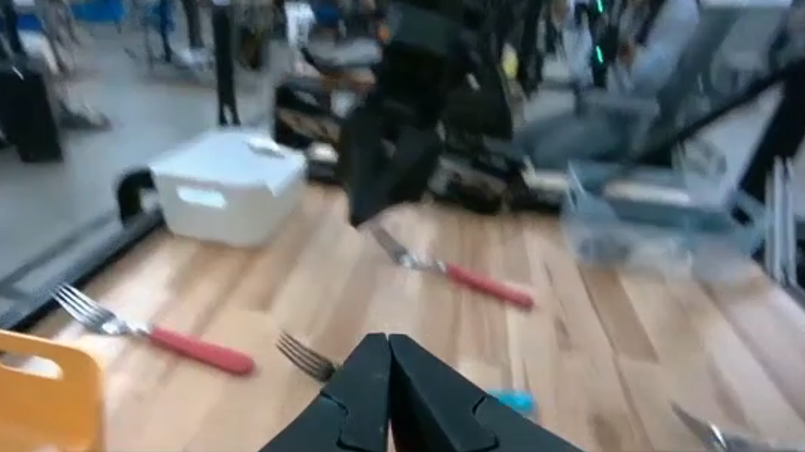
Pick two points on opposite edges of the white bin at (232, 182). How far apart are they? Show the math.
Actual span ~ 18.2 cm
Edge pixels: (150, 170), (298, 198)
Span in the image = sqrt((298 - 150)**2 + (198 - 170)**2) = 151 px
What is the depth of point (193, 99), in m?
4.593
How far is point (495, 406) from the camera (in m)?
0.071
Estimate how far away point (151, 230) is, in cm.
57.2
